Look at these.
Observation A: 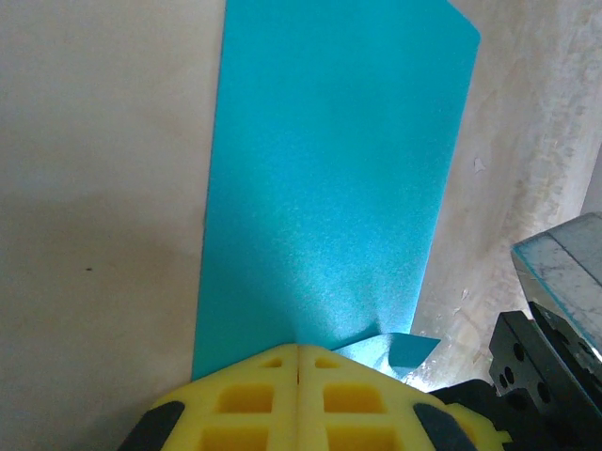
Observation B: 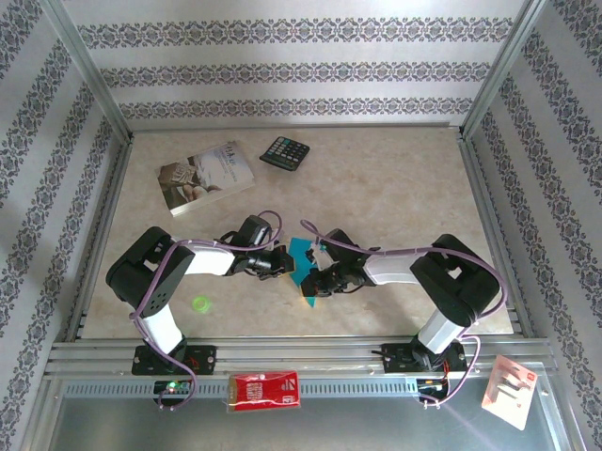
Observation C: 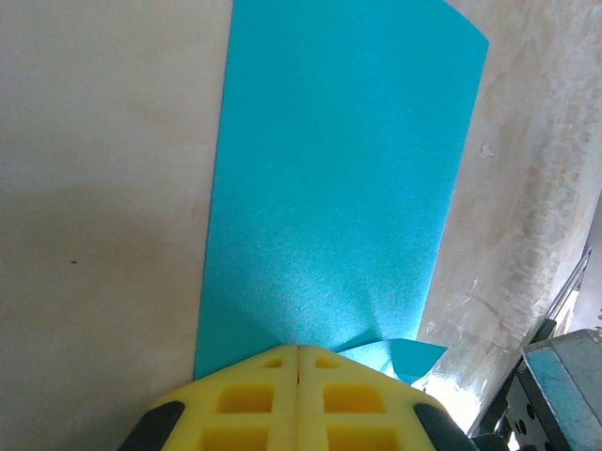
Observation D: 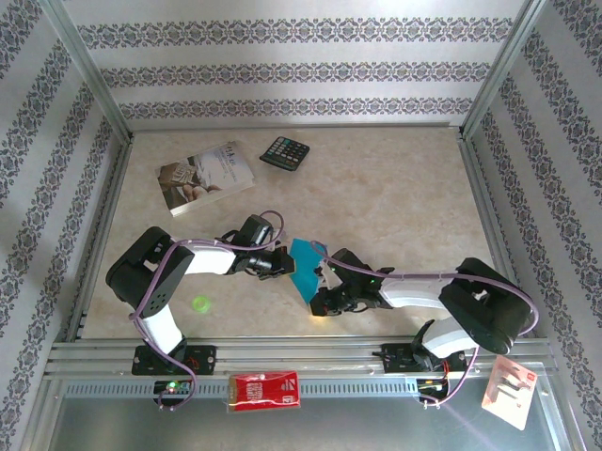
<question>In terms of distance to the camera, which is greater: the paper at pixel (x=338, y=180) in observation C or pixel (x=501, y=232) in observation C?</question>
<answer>pixel (x=501, y=232) in observation C</answer>
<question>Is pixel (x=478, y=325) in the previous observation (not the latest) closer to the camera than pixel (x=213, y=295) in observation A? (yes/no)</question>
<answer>no</answer>
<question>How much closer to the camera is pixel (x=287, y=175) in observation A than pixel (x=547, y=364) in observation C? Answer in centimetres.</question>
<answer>4.1</answer>
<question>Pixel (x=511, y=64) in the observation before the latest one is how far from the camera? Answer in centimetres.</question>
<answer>14.7</answer>
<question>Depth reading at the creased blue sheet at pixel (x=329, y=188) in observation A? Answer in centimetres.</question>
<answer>8.7</answer>
